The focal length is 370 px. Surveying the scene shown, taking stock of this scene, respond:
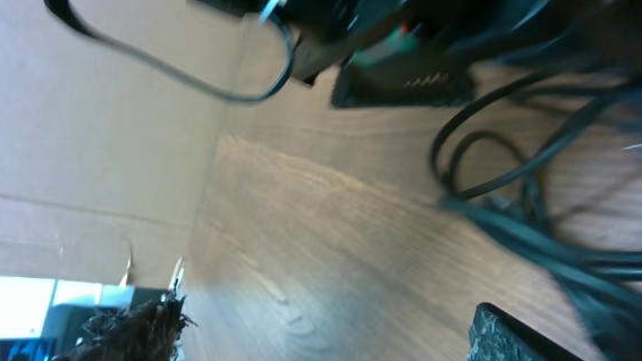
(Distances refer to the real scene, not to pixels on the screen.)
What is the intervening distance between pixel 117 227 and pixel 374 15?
814mm

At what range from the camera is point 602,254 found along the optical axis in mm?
186

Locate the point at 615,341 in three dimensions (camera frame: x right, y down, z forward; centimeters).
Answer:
(14.4, 7.8, 17.4)

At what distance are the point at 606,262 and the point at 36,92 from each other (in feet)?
2.766

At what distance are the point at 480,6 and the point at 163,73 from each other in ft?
2.564

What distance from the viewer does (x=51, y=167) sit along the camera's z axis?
698mm

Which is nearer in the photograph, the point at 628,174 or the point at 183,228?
the point at 628,174

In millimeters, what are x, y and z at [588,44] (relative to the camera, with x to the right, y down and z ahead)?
(58, -29, 79)

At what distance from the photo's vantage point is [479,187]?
0.836 feet

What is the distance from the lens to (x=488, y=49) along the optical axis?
3.47 inches

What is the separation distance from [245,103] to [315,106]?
27.7 centimetres

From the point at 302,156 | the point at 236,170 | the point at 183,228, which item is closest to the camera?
the point at 302,156

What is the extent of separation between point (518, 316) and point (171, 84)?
75.3 centimetres

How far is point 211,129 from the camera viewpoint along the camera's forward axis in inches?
32.27

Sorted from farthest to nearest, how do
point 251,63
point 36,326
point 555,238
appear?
point 36,326
point 251,63
point 555,238

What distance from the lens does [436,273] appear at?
26.9 centimetres

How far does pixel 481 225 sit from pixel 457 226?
0.019m

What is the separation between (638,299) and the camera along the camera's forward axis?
17.1cm

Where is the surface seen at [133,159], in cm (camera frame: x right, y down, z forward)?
(-38.5, -4.3, 75.9)

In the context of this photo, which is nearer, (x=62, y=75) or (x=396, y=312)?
(x=396, y=312)

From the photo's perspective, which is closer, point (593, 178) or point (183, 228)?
point (593, 178)

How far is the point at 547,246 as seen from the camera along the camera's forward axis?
0.686 feet

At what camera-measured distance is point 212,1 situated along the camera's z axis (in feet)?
0.357
